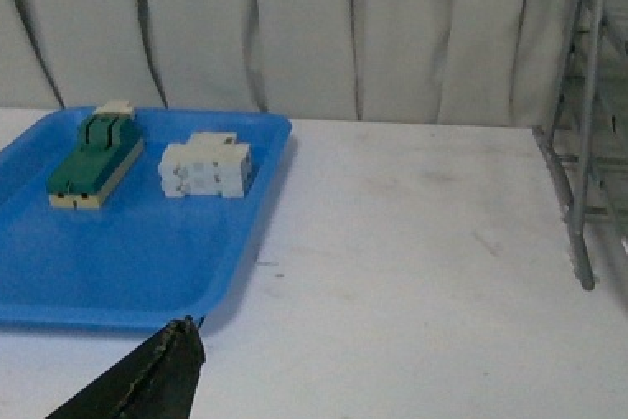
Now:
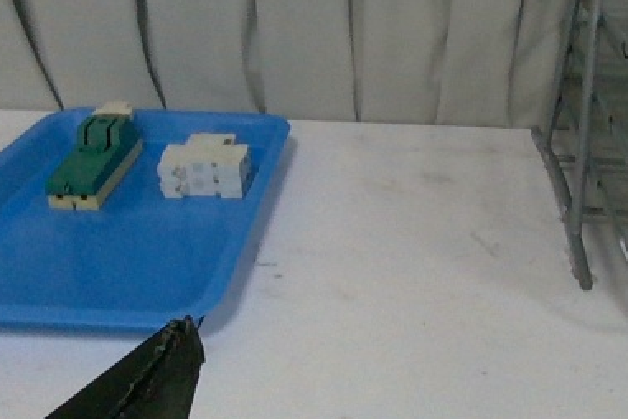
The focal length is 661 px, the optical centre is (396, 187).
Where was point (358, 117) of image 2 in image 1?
[359, 117]
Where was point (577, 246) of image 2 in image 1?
[579, 246]
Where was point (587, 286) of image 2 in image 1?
[589, 286]
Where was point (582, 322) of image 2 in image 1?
[584, 322]
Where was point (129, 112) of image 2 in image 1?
[130, 111]
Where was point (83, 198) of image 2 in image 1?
[84, 197]
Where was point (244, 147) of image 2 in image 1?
[246, 146]
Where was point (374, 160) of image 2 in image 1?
[376, 160]
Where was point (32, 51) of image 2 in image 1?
[33, 50]
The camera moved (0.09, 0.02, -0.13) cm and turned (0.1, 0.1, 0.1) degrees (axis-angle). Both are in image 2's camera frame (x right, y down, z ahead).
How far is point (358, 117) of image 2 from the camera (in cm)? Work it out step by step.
Match in image 1: (359, 117)
Lens distortion: small
Without the rotation = (359, 117) rotated by (-0.1, -0.1, -0.1) degrees = (358, 118)
Disparity in y = 118 - 117 = 1 px, too small to triangulate
Depth: about 76.6 cm
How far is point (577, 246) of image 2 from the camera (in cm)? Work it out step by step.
Match in image 1: (579, 246)
Lens distortion: small
Without the rotation = (579, 246) rotated by (-0.1, -0.1, -0.1) degrees = (578, 247)
Disparity in x = 578 - 577 = 1 px, too small to triangulate
Depth: about 55.0 cm
